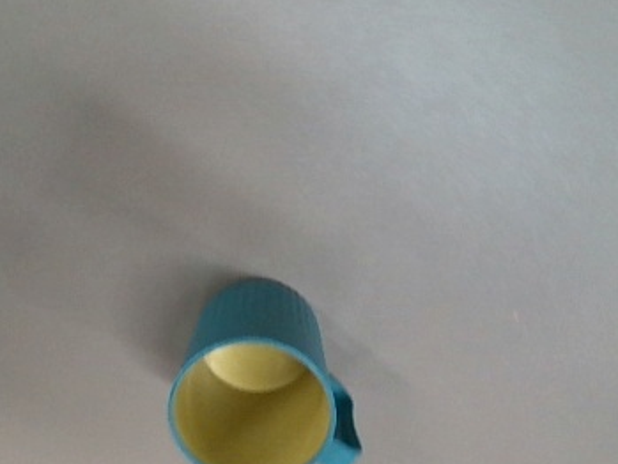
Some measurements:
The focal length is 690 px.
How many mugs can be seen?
Just one
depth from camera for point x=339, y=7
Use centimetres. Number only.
36.4
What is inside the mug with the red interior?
The mug's interior is yellow, not red, and it looks empty.
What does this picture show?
A blue-teal mug with a yellow inside sits near the bottom of a plain grey surface, with soft shadows around it.
